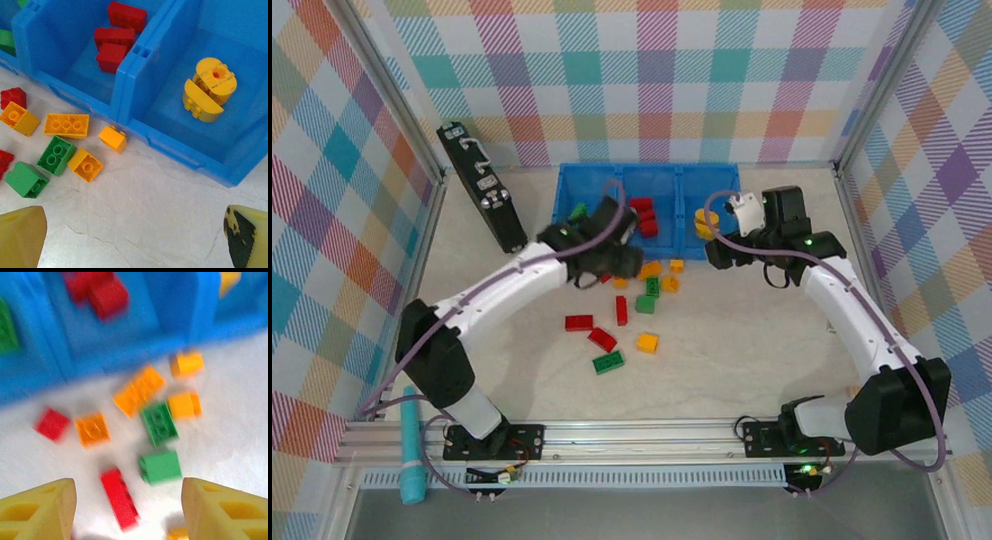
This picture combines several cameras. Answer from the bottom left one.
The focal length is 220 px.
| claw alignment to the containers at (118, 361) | 0.9 cm to the left / 1.3 cm up |
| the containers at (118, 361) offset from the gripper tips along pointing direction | 16.5 cm |
